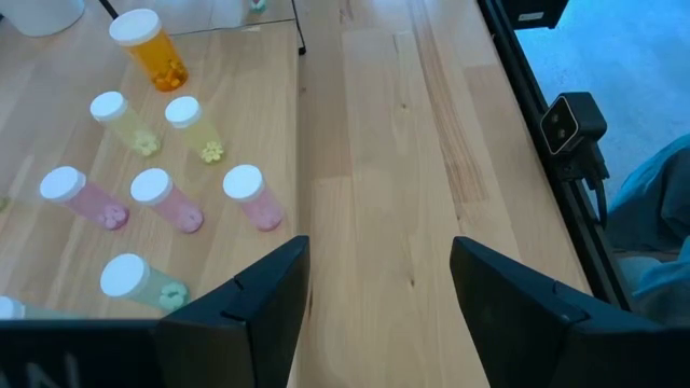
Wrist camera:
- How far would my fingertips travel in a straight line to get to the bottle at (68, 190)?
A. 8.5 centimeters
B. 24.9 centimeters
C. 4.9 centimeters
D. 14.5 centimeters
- B. 24.9 centimeters
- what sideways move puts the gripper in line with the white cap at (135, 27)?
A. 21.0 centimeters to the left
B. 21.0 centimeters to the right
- A. 21.0 centimeters to the left
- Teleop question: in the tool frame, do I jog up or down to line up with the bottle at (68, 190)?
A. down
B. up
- A. down
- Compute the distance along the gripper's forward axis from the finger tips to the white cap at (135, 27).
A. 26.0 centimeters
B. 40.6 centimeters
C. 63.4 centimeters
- A. 26.0 centimeters
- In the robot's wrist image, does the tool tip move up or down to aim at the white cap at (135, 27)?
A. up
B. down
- A. up
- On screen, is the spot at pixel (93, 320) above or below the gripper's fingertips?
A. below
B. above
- A. below
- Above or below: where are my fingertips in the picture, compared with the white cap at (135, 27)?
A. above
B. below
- B. below
